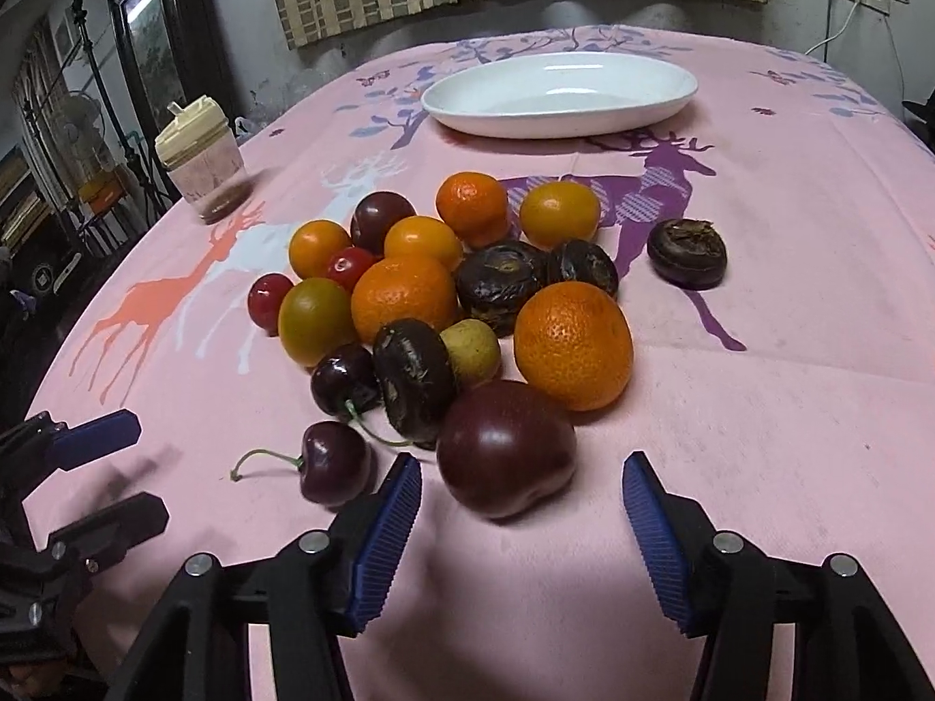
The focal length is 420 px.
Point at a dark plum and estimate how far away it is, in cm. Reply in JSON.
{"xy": [506, 448], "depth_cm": 10.8}
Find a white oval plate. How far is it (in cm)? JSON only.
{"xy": [559, 92], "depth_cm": 37.2}
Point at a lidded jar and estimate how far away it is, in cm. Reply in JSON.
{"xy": [201, 162], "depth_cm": 28.0}
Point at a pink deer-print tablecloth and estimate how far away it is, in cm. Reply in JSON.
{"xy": [826, 298], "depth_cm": 16.3}
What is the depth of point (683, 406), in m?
0.142
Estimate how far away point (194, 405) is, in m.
0.175
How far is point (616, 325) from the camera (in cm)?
13.2
